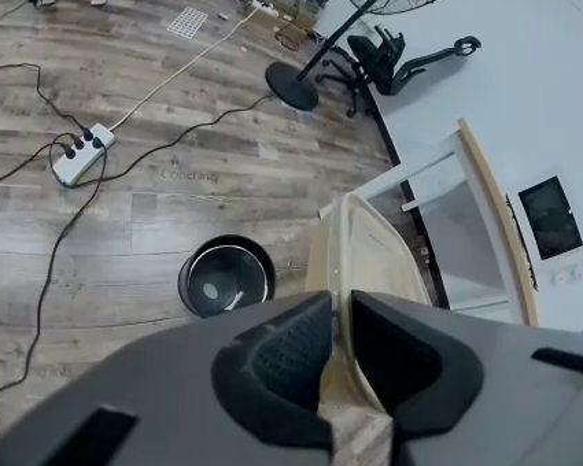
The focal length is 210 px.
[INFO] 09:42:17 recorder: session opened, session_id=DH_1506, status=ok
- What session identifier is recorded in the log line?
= The session identifier recorded in the log line is DH_1506.
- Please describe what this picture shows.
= The picture shows a gripper holding a pale container above a floor on which there are a dark round vessel, cables and a power strip, with a fan, an office chair and a table in the background.
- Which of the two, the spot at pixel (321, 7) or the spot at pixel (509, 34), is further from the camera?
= spot at pixel (321, 7)
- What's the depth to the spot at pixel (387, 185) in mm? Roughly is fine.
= 706
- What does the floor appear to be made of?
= The floor appears to be made of wood or wood-effect planks.
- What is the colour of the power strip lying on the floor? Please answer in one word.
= White
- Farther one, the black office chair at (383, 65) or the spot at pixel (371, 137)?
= spot at pixel (371, 137)
